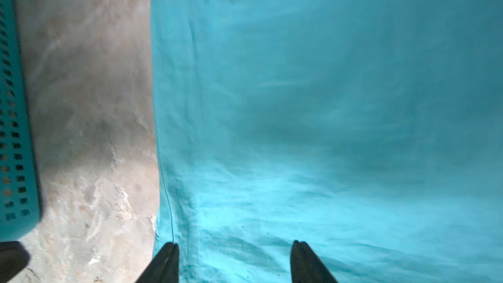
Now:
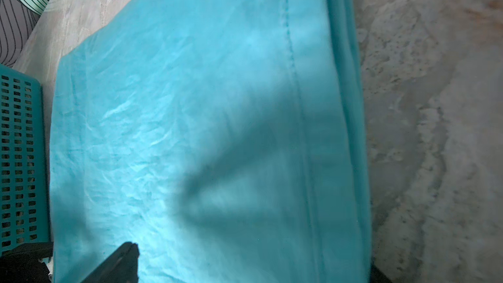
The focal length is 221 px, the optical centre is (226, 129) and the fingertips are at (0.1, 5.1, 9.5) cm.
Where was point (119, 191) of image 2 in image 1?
[273, 166]
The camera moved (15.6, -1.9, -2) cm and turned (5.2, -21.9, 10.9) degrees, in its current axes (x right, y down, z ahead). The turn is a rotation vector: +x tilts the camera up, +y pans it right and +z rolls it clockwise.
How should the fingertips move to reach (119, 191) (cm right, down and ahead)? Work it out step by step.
In image 1: (273, 166)
Lens distortion: small
With the camera's turn undone = (273, 166) rotated by (-5.2, 21.9, -10.9) degrees = (387, 175)
Disparity in x = 387 - 119 = 268 px
Pixels from centre = 387 - 226 = 161 px
Depth = (focal length * move right - pixels from centre * move ahead) / disparity = (221 * 15.6 - 161 * (-2)) / 268 = (3447.6 - (-322)) / 268 = 3769.6 / 268 = 14.1 cm
Right of the camera: about -6.9 cm
Down from the camera: about 3.7 cm
From the fingertips = (right, down, depth) - fingertips = (-6.9, 3.7, 14.1) - (0.1, 5.1, 9.5) = (-7.0, -1.4, 4.6) cm
Between the fingers? no
